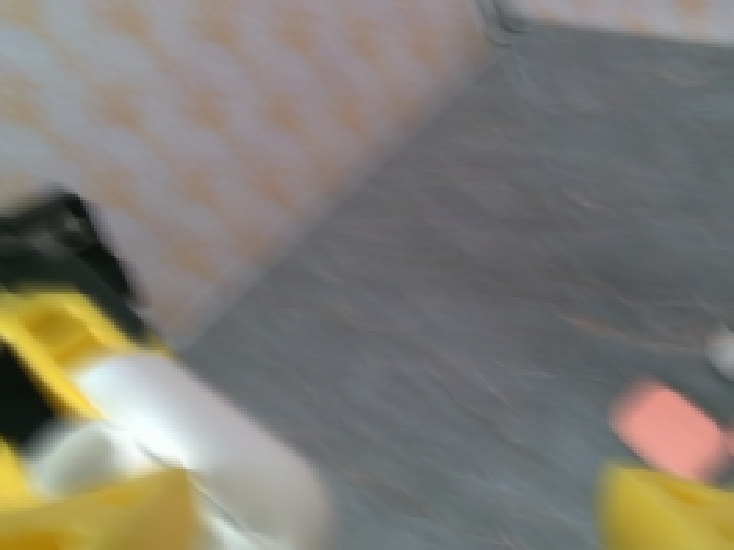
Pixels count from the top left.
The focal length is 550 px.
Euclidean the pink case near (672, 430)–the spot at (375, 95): 585 mm
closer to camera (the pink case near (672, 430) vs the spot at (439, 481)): The pink case near (672, 430)
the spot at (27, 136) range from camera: 590 mm
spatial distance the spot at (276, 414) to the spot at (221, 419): 425 mm
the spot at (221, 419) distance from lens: 107 mm
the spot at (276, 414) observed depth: 515 mm
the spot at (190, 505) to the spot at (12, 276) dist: 93 mm
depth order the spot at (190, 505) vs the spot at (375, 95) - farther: The spot at (375, 95)
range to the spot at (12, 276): 149 mm
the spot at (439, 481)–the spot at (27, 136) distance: 535 mm
